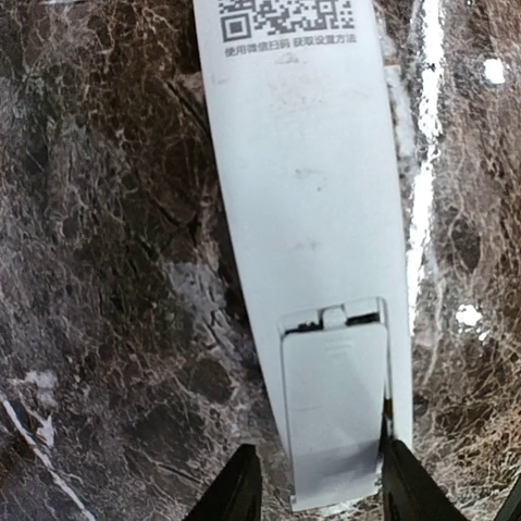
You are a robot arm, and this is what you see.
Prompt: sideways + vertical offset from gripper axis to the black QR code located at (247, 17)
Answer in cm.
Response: Move 1.5 centimetres left and 10.4 centimetres up.

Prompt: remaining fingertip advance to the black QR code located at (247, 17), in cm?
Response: Around 0.9 centimetres to go.

